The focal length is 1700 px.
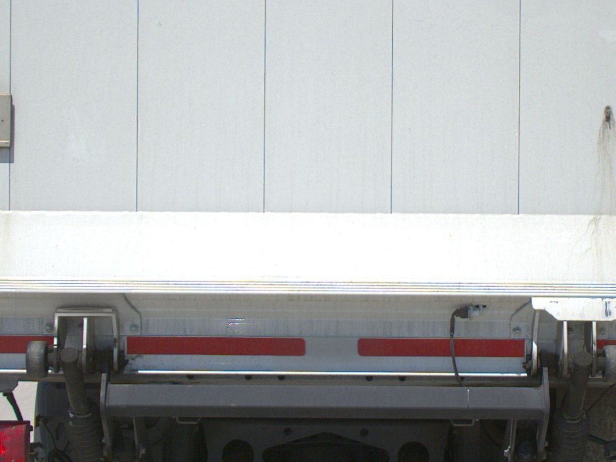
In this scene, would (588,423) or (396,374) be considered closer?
(396,374)

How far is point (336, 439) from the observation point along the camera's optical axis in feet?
16.9

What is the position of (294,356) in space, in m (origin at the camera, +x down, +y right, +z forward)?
(0.34, -0.04, 4.65)

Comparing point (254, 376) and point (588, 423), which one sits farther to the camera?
point (588, 423)

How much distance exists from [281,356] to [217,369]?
180 millimetres

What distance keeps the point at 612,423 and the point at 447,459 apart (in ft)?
2.32

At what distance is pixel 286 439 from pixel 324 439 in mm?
131

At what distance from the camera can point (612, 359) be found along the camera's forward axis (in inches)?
184

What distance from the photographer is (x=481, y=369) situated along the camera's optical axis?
4.67 meters

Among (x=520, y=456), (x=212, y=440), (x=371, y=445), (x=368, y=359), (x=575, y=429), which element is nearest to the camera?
(x=368, y=359)

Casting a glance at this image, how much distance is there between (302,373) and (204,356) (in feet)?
1.12

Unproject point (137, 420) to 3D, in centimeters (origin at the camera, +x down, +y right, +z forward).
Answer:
(76, -69, 690)

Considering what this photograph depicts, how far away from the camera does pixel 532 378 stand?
4.72 m

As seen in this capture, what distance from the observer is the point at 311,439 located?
16.9 feet

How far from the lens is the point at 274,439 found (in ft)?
16.8

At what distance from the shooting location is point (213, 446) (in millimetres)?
5056

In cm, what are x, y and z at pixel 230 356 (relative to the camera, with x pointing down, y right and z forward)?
(34, -21, 464)

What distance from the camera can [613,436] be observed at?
5802mm

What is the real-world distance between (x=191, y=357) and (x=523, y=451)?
255cm

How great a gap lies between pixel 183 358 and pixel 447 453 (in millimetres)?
1863

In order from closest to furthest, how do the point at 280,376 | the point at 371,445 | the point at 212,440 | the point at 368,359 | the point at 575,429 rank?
1. the point at 368,359
2. the point at 280,376
3. the point at 212,440
4. the point at 371,445
5. the point at 575,429

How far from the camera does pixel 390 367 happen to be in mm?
4682

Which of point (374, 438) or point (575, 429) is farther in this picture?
point (575, 429)
